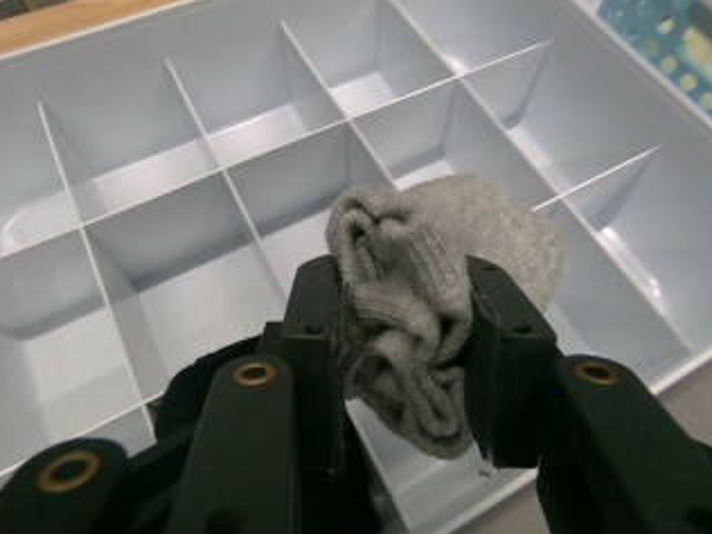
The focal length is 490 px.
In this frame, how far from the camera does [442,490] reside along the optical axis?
0.184m

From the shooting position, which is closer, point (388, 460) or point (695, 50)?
point (388, 460)

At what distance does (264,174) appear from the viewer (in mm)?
226

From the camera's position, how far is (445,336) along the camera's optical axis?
91 mm

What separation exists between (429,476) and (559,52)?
217 mm

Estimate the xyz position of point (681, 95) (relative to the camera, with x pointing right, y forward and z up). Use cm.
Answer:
(13.8, 20.8, 7.3)

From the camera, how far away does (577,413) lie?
2.42 inches

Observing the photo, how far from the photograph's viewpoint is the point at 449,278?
0.293 feet

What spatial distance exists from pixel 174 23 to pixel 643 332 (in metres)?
0.250

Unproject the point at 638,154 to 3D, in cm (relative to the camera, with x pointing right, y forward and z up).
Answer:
(13.6, 23.7, 5.4)

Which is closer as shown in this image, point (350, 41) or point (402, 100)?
point (402, 100)

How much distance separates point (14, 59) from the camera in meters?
0.207

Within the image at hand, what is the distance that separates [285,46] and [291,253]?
0.368 ft

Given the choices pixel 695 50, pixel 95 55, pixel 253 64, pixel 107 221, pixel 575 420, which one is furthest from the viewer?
pixel 695 50

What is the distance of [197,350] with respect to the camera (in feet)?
0.752

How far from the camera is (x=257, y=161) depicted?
8.54 inches

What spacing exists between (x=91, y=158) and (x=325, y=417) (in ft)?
0.795
